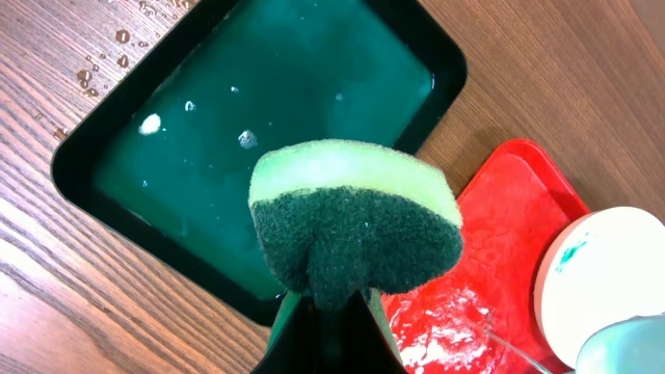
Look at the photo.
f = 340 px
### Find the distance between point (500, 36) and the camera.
approx. 34.4 centimeters

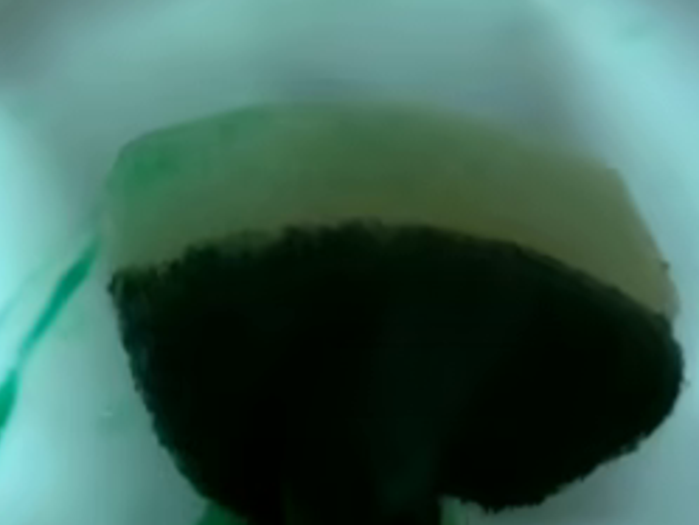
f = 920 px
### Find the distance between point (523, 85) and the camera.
approx. 11.7 centimeters

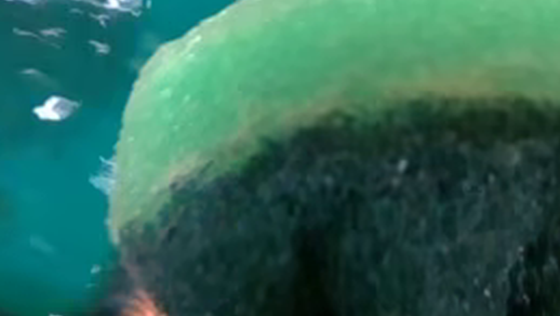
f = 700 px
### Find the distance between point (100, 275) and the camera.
approx. 32.5 centimeters

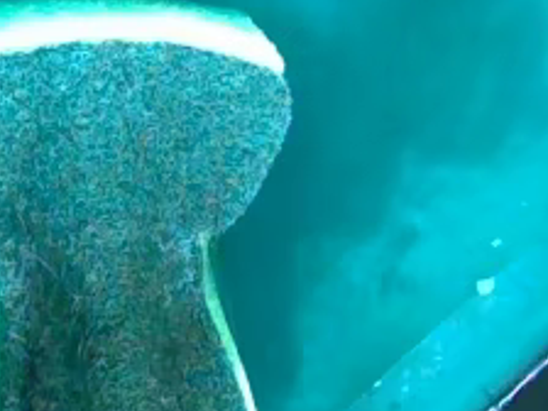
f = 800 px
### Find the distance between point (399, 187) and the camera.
approx. 17.0 centimeters

